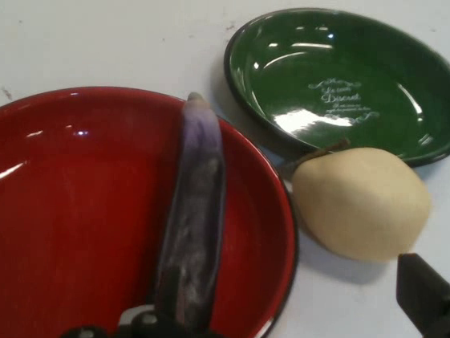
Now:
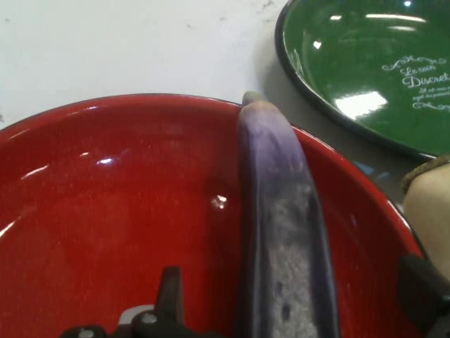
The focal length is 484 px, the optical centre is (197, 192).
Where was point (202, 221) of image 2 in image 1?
[150, 183]
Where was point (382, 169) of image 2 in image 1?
[290, 160]
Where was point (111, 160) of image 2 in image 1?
[88, 133]
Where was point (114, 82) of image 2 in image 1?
[98, 77]
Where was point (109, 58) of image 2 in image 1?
[97, 58]
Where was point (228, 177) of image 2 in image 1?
[172, 154]
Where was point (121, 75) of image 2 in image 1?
[104, 72]
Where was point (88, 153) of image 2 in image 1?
[71, 126]
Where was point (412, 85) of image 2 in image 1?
[328, 101]
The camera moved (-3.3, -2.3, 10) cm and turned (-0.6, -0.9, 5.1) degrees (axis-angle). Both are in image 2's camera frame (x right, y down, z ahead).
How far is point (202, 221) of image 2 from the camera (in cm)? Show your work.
In image 1: (150, 183)
Lens distortion: small
With the camera's turn undone = (150, 183) rotated by (0.6, 0.9, -5.1) degrees = (157, 182)
Shift in x = 157 - 202 = -45 px
Pixels from centre = 157 - 197 = -40 px
Depth = (focal length * move right - pixels from centre * move ahead) / shift = (484 * (-3.3) - (-40) * 10) / (-45) = (-1597.2 - (-400)) / (-45) = -1197.2 / (-45) = 26.6 cm
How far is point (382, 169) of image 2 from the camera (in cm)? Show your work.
In image 1: (290, 160)
Lens distortion: small
With the camera's turn undone = (290, 160) rotated by (0.6, 0.9, -5.1) degrees = (295, 146)
Shift in x = 295 - 382 = -87 px
Pixels from centre = 295 - 197 = 98 px
Depth = (focal length * move right - pixels from centre * move ahead) / shift = (484 * (-3.3) - 98 * 10) / (-87) = (-1597.2 - 980) / (-87) = -2577.2 / (-87) = 29.6 cm
